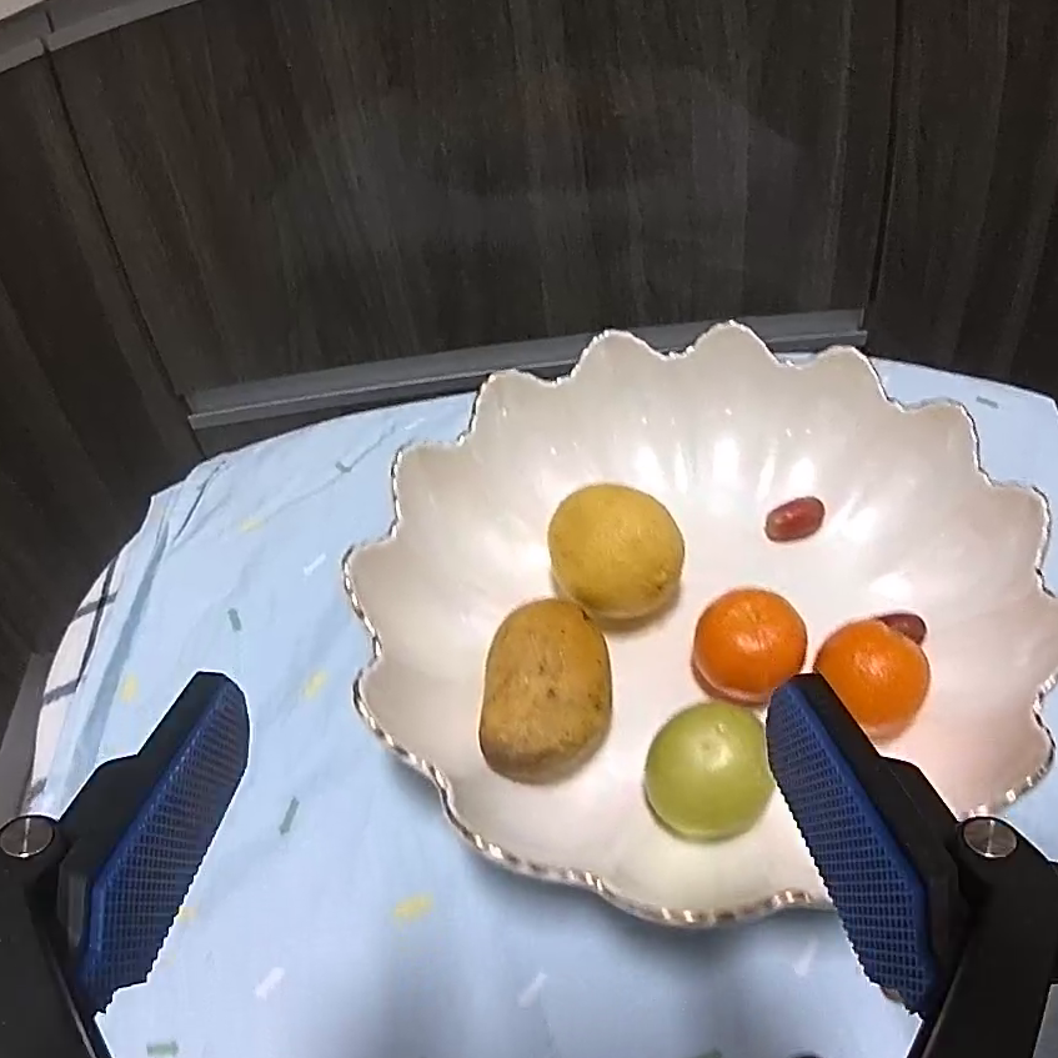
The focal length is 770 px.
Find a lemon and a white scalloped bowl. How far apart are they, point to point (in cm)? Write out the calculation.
Lemon: at (616, 543), depth ≈ 29.6 cm
White scalloped bowl: at (727, 431), depth ≈ 36.7 cm
Difference in the image plane ≈ 8.2 cm
Depth difference = 36.7 - 29.6 = 7.1 cm
Total distance = √(difference in the image plane² + depth difference²) = √(8.2² + 7.1²) = 10.8 cm
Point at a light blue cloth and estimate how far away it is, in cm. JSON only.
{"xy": [380, 1039], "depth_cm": 20.6}
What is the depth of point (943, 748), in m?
0.24
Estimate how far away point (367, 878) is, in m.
0.25
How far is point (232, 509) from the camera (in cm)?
40.7
